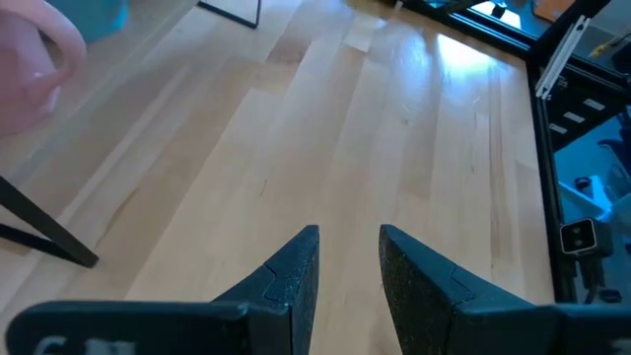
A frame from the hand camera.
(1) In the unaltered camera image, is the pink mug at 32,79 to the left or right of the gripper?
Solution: left
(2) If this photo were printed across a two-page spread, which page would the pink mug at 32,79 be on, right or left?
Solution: left
